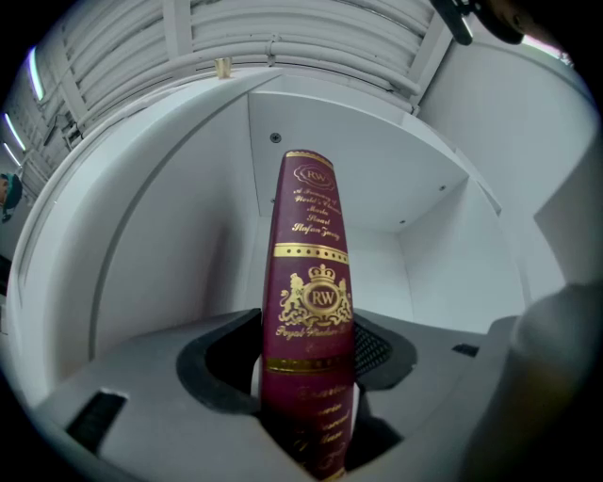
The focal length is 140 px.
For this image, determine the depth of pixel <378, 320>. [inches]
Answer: 2.4 inches
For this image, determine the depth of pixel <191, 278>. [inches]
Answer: 3.1 inches
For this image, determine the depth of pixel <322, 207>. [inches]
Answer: 3.4 inches
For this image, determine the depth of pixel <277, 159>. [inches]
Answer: 7.5 inches
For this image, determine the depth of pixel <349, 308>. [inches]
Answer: 2.7 inches
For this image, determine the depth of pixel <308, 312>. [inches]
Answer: 2.4 inches
